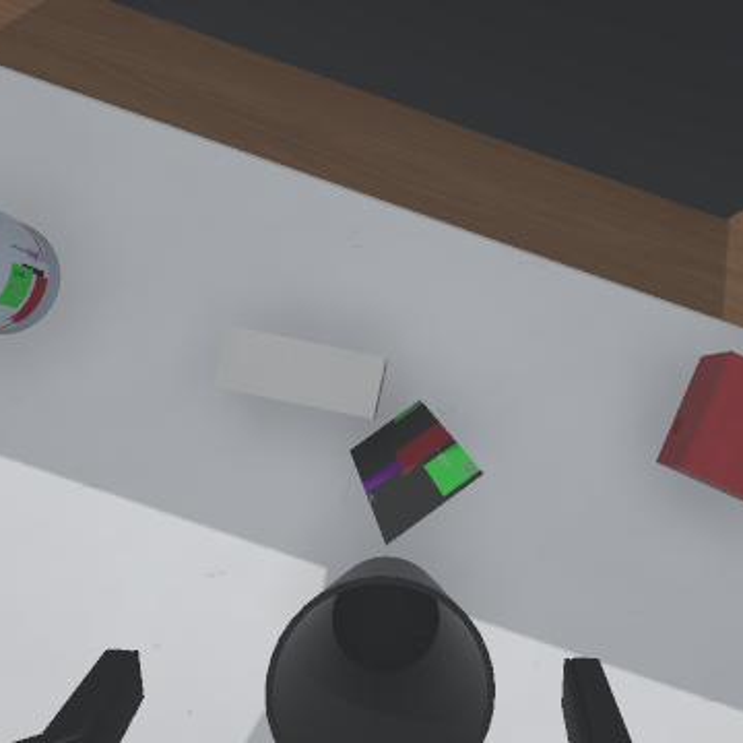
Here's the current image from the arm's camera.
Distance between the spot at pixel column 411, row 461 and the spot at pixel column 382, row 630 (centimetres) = 11.0
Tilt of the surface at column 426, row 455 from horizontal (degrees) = 73
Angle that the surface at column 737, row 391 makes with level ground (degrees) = 0
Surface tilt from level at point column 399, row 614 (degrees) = 0
